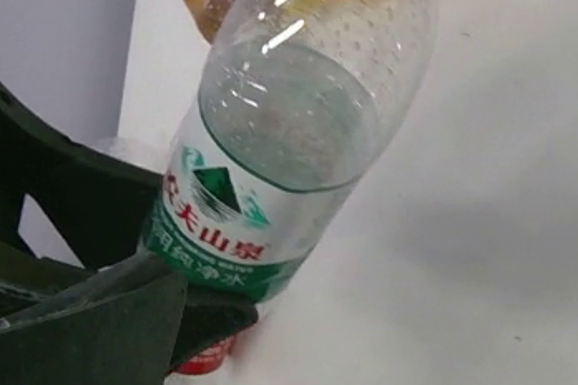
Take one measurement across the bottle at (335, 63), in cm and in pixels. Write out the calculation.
True size ≈ 6.3 cm
Edge pixels: (231, 11), (411, 101)
Apparent size = sqrt((411 - 231)^2 + (101 - 11)^2) = 201 px
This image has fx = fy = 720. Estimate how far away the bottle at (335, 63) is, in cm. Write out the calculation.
Depth = focal length * true size / apparent size = 720 * 6.3 / 201 = 22.6 cm
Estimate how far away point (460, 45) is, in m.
0.409
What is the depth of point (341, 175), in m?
0.234
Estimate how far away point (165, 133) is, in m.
0.687
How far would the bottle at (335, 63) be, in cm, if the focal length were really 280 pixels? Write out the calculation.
Depth = focal length * true size / apparent size = 280 * 6.3 / 201 = 8.8 cm
